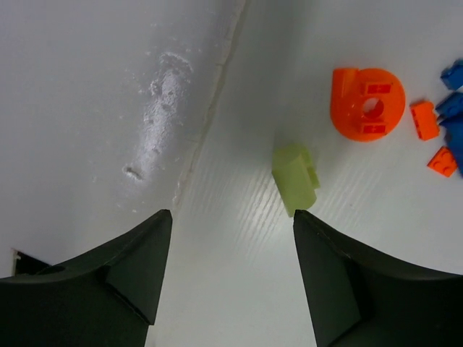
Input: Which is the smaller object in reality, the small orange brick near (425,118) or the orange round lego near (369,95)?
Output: The small orange brick.
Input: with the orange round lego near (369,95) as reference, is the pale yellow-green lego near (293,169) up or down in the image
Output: Down.
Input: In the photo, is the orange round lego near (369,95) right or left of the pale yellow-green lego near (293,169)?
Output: Right.
